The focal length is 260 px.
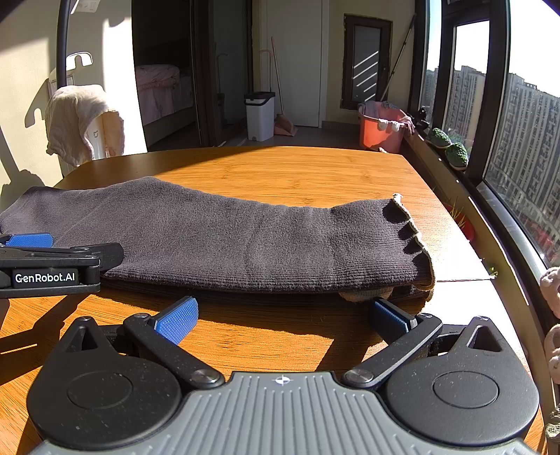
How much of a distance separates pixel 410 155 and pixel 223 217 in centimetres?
181.2

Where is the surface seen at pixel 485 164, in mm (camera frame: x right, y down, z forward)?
(962, -353, 929)

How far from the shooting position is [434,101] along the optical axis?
141.6cm

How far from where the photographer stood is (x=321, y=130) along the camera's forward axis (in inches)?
87.35

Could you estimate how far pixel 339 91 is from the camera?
2.095 metres

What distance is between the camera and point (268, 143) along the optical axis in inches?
76.56

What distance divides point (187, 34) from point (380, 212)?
1.914 metres

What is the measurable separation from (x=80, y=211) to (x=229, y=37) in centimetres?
210.1

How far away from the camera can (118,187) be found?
242mm

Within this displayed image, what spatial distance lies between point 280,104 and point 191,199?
7.520 ft

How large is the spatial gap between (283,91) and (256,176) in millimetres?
2209

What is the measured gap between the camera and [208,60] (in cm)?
132.6

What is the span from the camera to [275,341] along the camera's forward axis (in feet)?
0.455

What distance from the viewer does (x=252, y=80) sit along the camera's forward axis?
6.872 feet

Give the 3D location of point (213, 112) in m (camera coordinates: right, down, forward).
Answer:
(-0.469, -0.849, 1.573)

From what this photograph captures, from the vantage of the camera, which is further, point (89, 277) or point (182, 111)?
point (182, 111)

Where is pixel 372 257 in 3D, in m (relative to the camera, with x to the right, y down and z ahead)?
(0.054, 0.011, 0.150)

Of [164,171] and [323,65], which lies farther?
[323,65]

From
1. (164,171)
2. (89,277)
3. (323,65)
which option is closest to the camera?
(89,277)

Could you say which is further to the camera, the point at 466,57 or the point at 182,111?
the point at 182,111

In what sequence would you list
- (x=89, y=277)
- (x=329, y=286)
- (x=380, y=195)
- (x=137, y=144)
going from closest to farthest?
(x=89, y=277), (x=329, y=286), (x=380, y=195), (x=137, y=144)

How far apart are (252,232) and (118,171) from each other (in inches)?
11.53

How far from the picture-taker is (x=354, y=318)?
0.150 m
